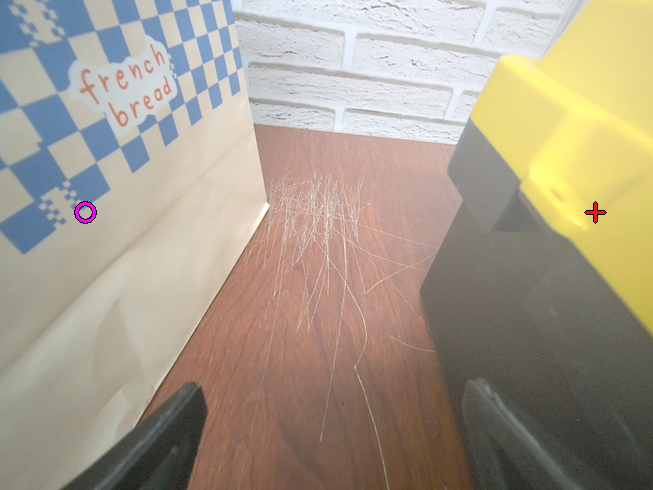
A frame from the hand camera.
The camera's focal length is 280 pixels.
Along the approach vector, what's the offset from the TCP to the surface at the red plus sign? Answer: 11mm
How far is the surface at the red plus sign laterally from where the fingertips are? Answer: 72mm right
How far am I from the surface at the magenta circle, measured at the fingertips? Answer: 115mm
